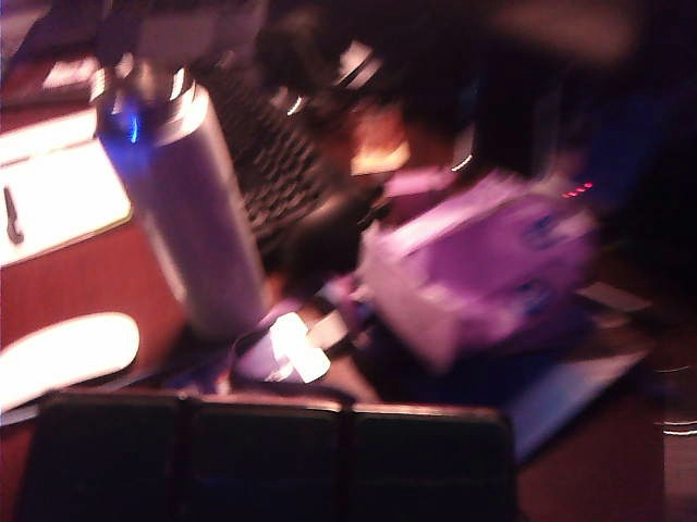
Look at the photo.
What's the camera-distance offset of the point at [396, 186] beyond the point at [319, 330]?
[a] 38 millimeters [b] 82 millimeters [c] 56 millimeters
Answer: [b]
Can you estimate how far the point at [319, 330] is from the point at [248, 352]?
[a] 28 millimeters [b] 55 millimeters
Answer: [b]
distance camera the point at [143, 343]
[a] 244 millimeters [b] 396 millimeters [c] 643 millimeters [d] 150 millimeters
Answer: [b]
